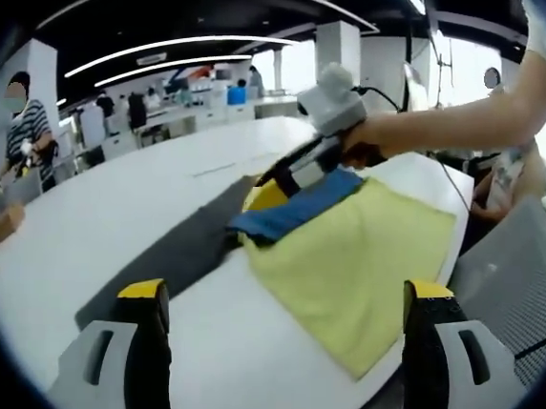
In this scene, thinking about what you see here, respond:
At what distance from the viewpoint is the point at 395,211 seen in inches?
13.64

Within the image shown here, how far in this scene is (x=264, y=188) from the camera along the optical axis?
219mm

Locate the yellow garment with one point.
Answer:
(352, 259)

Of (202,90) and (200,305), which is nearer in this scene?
(200,305)

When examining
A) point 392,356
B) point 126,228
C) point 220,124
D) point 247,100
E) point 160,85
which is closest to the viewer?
point 392,356

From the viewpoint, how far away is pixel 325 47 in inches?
127.22

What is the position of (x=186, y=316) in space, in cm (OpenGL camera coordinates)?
(-10.9, -13.9, -20.8)

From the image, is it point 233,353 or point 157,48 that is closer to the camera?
point 233,353

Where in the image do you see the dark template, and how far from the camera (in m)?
(176,249), 0.291 m

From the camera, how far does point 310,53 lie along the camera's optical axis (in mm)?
4121

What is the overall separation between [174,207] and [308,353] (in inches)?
14.42

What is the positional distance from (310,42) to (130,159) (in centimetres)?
537.2

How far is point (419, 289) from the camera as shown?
81 mm

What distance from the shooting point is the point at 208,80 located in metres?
5.129

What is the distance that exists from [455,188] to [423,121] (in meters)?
0.408

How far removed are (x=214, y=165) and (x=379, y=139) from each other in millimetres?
472

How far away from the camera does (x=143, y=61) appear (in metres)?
3.605

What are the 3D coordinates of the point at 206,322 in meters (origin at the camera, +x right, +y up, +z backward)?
(-0.081, -0.142, -0.204)

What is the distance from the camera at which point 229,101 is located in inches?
93.15

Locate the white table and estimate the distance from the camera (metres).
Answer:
[113, 213], 0.385 metres
